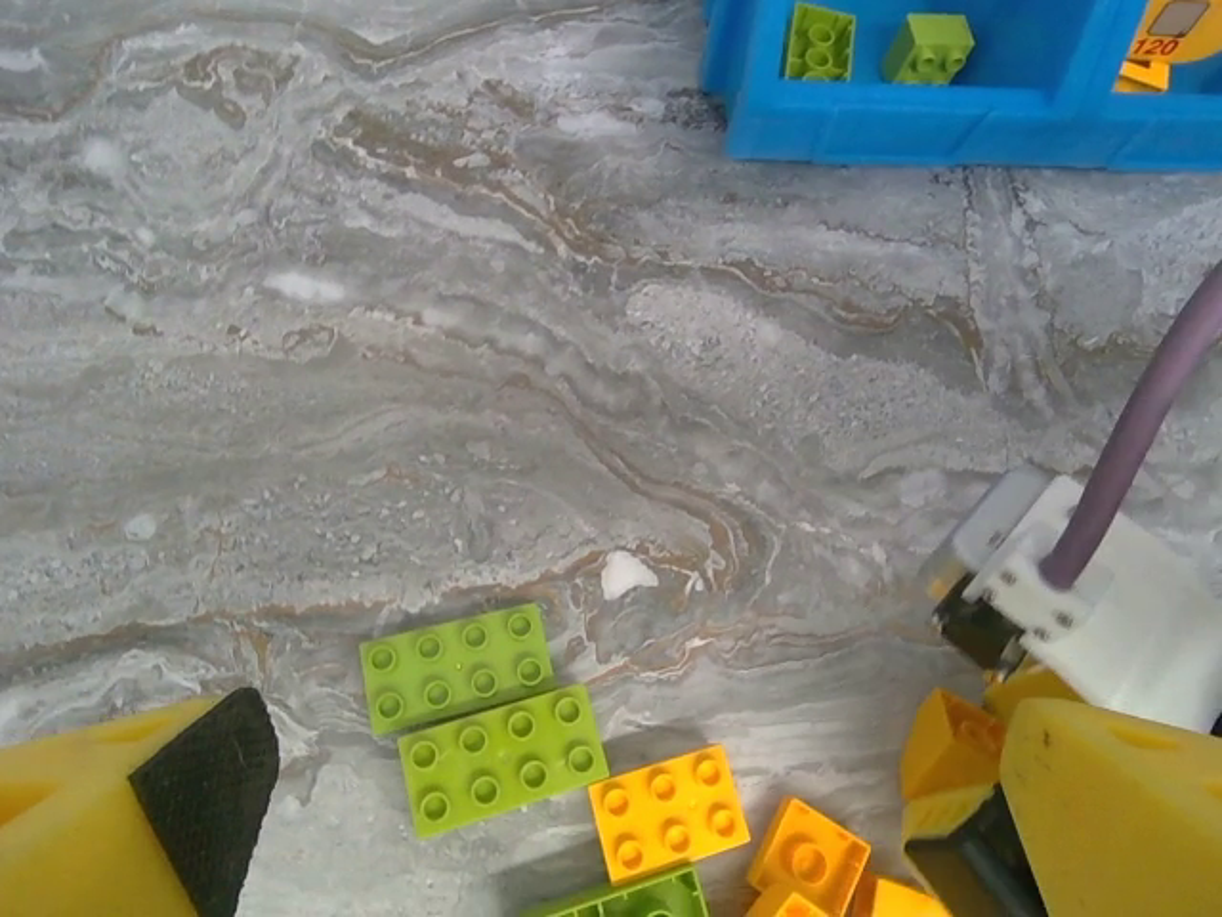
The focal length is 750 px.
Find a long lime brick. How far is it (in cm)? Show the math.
Pixel: (434, 673)
Edges: (364, 690), (546, 647)
Size in the image = sqrt((546 - 364)^2 + (690 - 647)^2) = 187 px
Real size ≈ 6.3 cm
Distance from the camera = focal length * real size / size in the image = 750 * 6.3 / 187 = 25.3 cm
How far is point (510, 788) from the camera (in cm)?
24.2
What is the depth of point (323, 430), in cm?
29.4
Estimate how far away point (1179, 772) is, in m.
0.068
